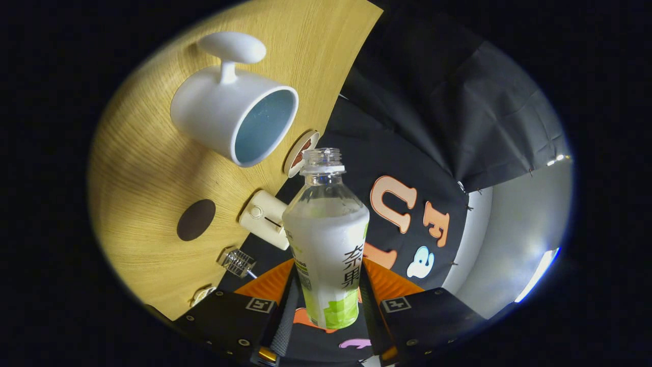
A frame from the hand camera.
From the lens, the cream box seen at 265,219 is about 38.4 centimeters away.
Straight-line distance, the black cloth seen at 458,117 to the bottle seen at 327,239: 104.8 centimeters.
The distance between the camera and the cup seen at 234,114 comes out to 6.6 centimeters.
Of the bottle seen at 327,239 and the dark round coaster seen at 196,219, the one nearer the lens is the bottle.
